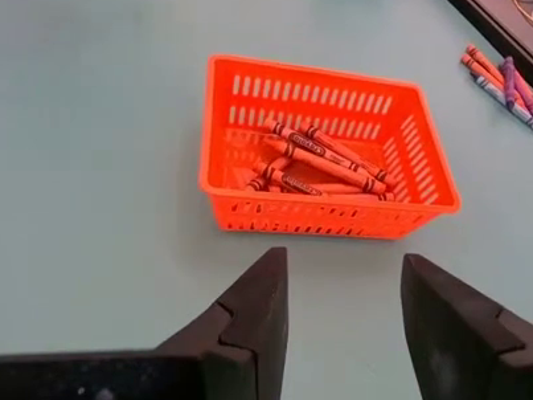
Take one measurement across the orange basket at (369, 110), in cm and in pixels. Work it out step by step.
True size: about 11.3 cm
Edges: (327, 235), (336, 71)
Apparent size = sqrt((336 - 327)^2 + (235 - 71)^2) = 164 px
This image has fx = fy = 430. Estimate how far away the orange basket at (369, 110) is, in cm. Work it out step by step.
Distance from the camera = focal length * true size / apparent size = 430 * 11.3 / 164 = 29.6 cm
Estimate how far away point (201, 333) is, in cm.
6.6
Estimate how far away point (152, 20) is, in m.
0.368
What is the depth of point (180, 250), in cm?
25.1
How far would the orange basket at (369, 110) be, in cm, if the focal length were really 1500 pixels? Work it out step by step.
Distance from the camera = focal length * true size / apparent size = 1500 * 11.3 / 164 = 103.4 cm
